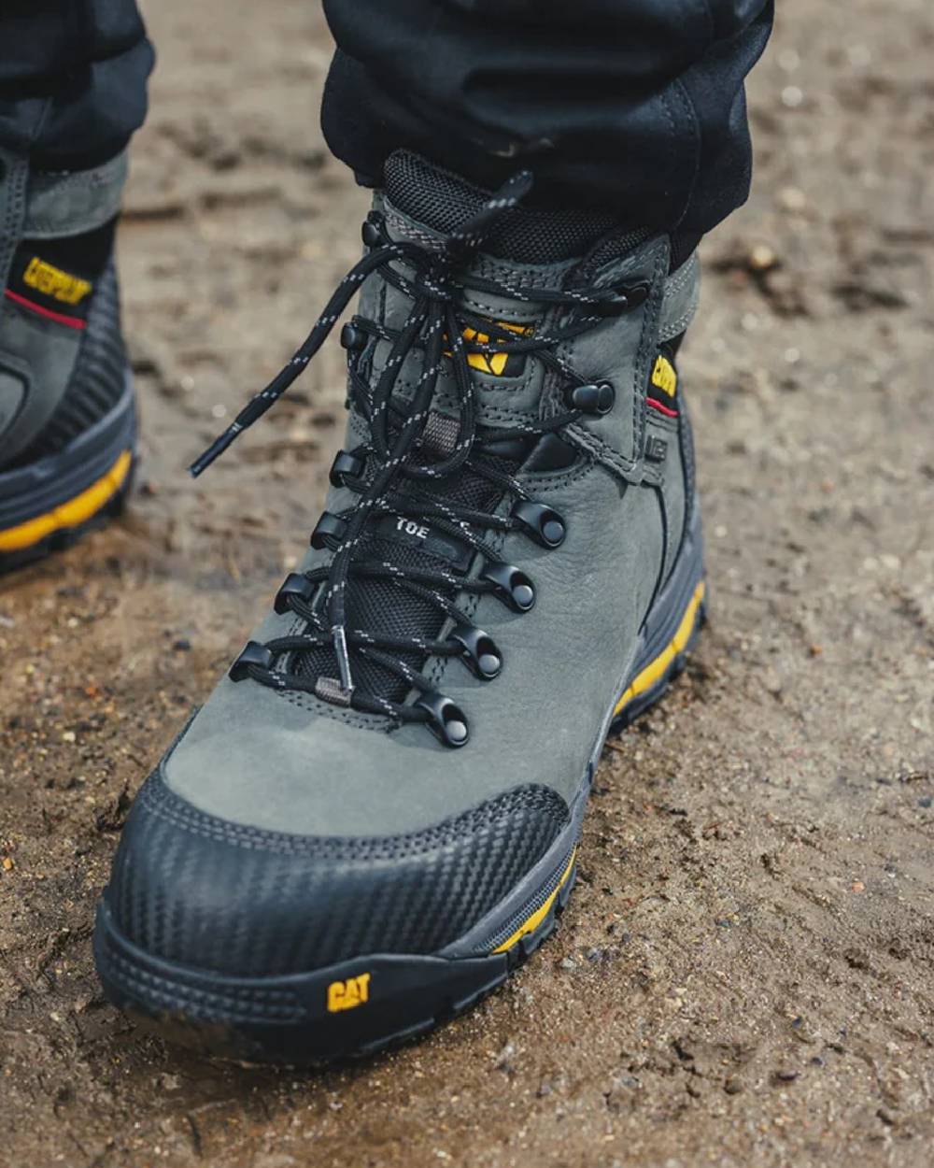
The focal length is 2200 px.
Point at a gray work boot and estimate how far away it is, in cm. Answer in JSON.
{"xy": [425, 645], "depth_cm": 59.4}
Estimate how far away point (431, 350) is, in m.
0.602
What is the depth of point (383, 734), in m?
0.583
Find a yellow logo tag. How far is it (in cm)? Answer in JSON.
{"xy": [496, 358], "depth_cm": 60.2}
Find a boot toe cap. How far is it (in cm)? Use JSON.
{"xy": [316, 882], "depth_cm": 55.2}
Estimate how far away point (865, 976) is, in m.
0.603
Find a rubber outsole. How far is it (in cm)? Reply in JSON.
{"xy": [365, 982], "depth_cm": 55.4}
